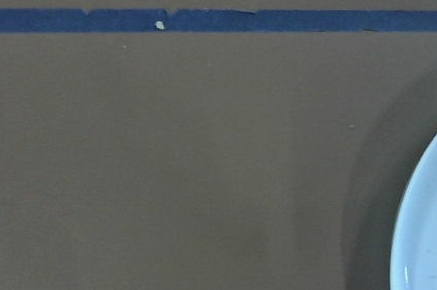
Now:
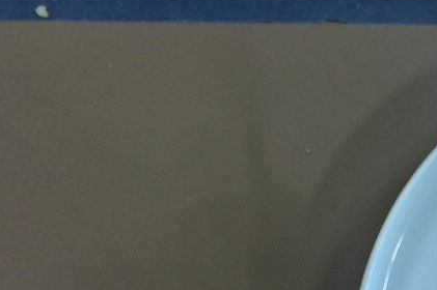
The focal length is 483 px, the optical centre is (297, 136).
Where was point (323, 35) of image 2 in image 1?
[361, 40]
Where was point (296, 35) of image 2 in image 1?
[342, 41]
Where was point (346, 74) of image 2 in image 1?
[378, 68]
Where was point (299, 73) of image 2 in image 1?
[345, 68]
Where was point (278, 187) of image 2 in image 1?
[331, 153]
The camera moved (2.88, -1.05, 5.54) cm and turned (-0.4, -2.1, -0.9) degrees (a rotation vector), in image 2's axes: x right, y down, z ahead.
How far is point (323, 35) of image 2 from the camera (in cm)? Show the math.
Match in image 1: (361, 40)
Lens distortion: small
Without the rotation = (361, 40) rotated by (0.4, 2.1, 0.9) degrees = (381, 37)
Disparity in x = 381 - 323 = 58 px
Pixels from centre = 381 - 297 = 84 px
Depth = (focal length * move right - pixels from centre * move ahead) / disparity = (483 * 2.88 - 84 * 5.54) / 58 = (1391.04 - 465.36) / 58 = 925.68 / 58 = 16.0 cm
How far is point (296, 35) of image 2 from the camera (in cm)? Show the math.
Match in image 1: (342, 41)
Lens distortion: small
Without the rotation = (342, 41) rotated by (0.4, 2.1, 0.9) degrees = (362, 38)
Disparity in x = 362 - 296 = 66 px
Pixels from centre = 362 - 297 = 65 px
Depth = (focal length * move right - pixels from centre * move ahead) / disparity = (483 * 2.88 - 65 * 5.54) / 66 = (1391.04 - 360.1) / 66 = 1030.94 / 66 = 15.6 cm
